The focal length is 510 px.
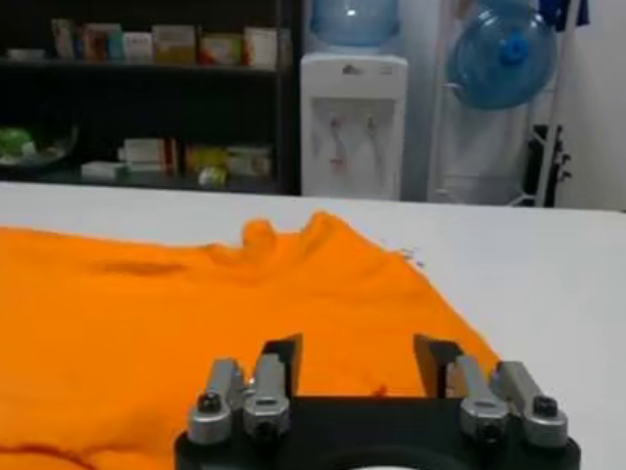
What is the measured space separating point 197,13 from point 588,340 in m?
1.718

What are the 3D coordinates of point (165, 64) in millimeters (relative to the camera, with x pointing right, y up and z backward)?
(-461, 534, -1600)

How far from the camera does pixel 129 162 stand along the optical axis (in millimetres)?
1819

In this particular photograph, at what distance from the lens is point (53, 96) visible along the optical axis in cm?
188.2

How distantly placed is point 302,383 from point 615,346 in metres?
0.229

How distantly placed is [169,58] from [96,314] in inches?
58.29

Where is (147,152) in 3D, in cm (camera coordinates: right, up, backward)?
(-58.1, 29.1, -181.5)

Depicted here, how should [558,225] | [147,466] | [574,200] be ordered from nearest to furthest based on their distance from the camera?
1. [147,466]
2. [558,225]
3. [574,200]

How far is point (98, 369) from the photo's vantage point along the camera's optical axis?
338 millimetres

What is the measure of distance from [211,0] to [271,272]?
1540 mm

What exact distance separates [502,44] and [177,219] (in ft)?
3.317

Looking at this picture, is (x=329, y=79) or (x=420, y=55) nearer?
(x=329, y=79)

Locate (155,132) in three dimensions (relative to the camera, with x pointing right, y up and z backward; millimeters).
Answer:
(-577, 377, -1890)

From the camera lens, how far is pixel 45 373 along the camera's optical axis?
0.335 m

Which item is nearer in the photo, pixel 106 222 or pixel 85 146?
pixel 106 222

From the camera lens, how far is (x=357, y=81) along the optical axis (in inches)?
54.63

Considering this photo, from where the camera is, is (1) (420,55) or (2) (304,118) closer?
(2) (304,118)

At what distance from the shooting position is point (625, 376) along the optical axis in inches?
12.87

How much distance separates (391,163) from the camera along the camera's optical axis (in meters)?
1.495

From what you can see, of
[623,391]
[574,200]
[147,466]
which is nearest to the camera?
[147,466]

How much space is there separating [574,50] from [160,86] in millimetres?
1421

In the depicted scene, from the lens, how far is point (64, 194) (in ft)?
2.135

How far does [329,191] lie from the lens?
155.1cm
